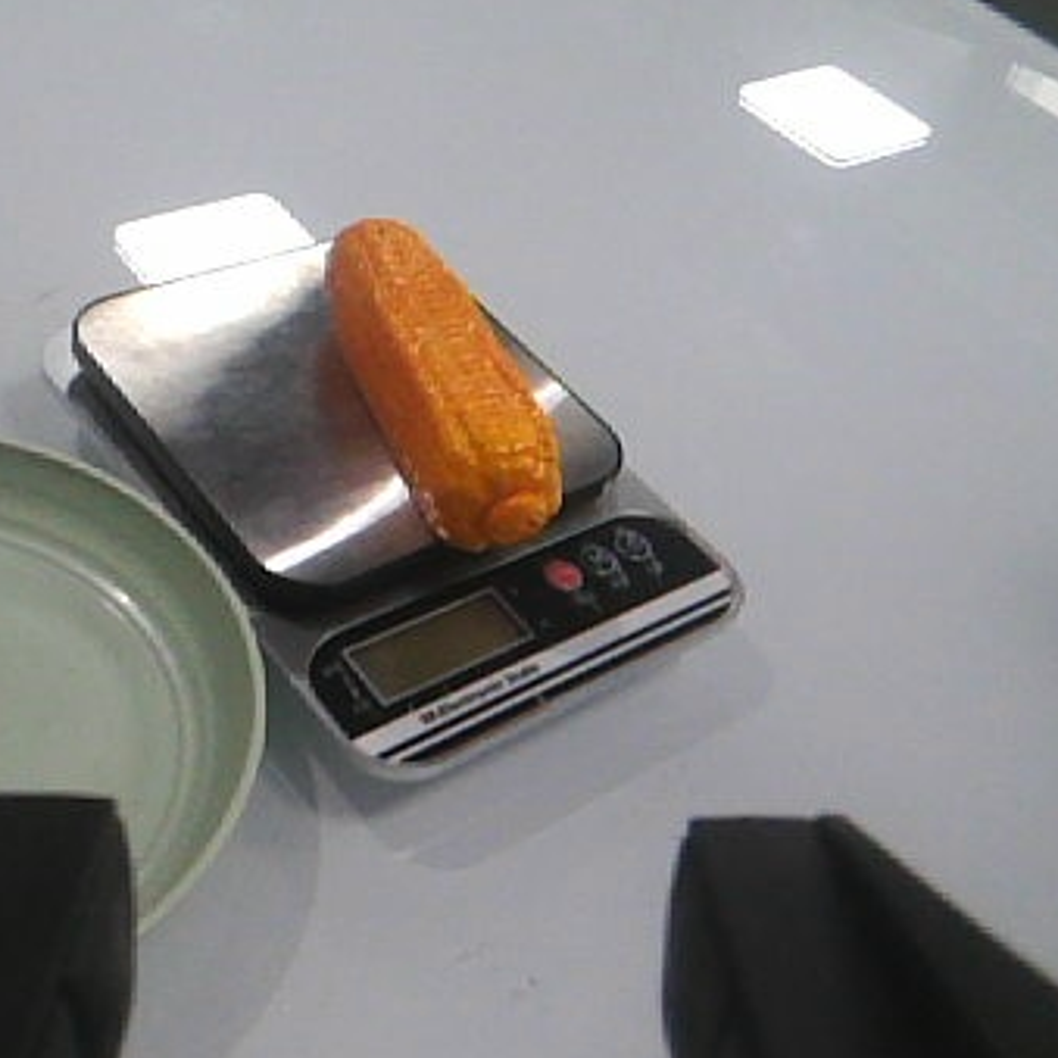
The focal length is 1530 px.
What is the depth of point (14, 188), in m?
0.597
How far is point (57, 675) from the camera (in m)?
0.424
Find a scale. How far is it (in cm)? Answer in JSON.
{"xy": [422, 647], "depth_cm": 43.1}
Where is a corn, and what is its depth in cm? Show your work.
Location: (463, 422)
Edges: (372, 416), (503, 348)
Size in the image = √((503 - 372)² + (416 - 348)²) = 148 px
Physical size ≈ 4.3 cm
Depth = focal length · physical size / size in the image = 1530 · 4.3 / 148 = 44.5 cm
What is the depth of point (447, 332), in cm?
44.9
